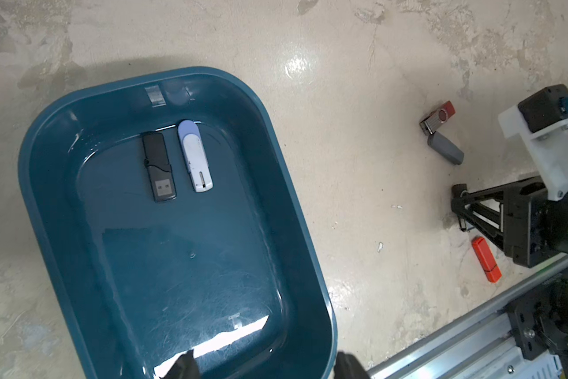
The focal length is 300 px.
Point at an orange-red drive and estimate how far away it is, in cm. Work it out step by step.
Position in the image: (486, 259)
Edges: (475, 236), (497, 281)
Size in the image = √((497 − 475)² + (281 − 236)²) = 50 px
Actual size ≈ 6.2 cm
Distance = focal length × actual size ÷ size in the image = 300 × 6.2 ÷ 50 = 37.2 cm
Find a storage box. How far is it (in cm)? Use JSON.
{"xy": [180, 273], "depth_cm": 25.3}
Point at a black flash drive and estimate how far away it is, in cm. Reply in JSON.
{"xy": [160, 166], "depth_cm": 24.7}
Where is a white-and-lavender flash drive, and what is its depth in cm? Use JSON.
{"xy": [196, 157], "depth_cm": 25.6}
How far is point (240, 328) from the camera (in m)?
0.267
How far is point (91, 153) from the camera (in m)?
0.236
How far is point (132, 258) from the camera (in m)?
0.241
